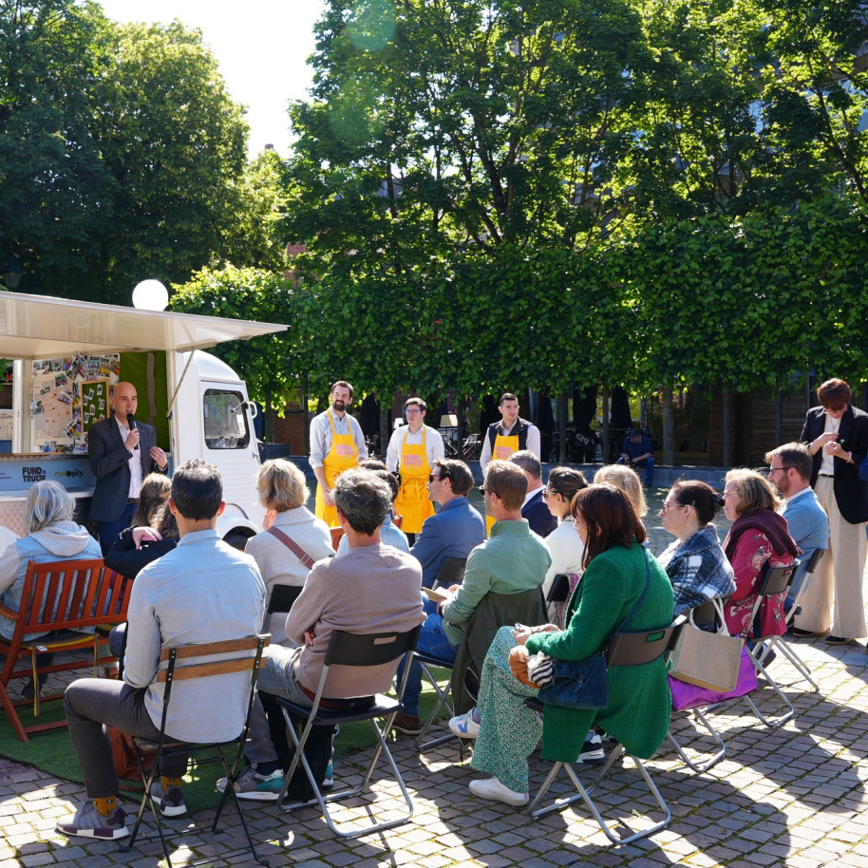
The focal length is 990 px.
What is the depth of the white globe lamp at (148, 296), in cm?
904.7
